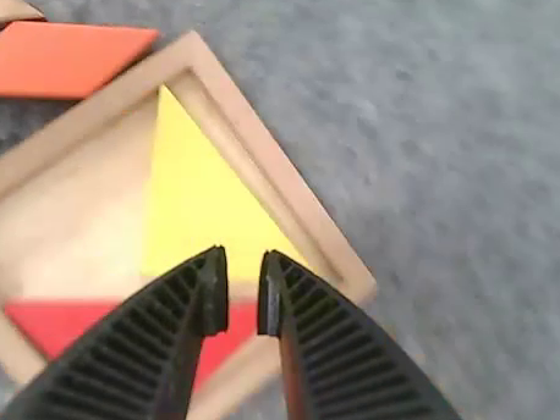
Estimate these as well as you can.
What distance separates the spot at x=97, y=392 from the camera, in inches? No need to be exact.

I'd say 3 in.

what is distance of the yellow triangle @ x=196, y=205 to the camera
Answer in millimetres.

About 201 mm from the camera.

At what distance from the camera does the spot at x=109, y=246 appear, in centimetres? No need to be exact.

Roughly 20 cm from the viewpoint.

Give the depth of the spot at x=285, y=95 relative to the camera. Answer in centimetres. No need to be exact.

The camera is 21 cm from the spot at x=285, y=95.

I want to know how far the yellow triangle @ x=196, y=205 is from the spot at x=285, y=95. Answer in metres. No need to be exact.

The distance is about 0.06 m.

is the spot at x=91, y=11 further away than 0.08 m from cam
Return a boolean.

True

